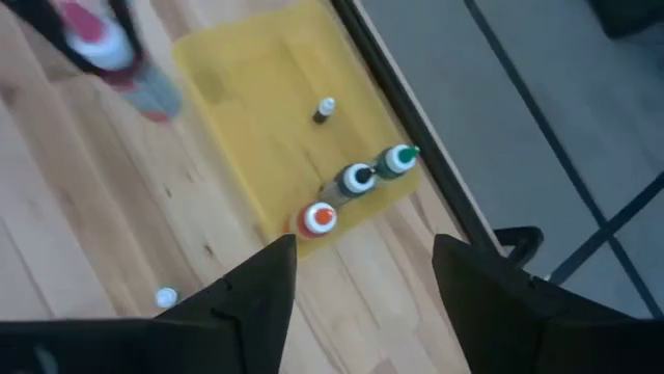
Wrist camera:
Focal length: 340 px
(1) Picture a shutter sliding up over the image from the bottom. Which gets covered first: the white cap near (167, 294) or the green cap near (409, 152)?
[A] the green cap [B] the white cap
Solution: B
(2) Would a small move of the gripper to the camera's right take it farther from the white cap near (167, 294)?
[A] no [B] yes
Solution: B
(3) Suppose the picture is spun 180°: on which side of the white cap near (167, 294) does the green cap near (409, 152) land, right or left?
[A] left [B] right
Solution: A
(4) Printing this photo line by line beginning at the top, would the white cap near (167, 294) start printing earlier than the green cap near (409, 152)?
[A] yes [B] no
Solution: B
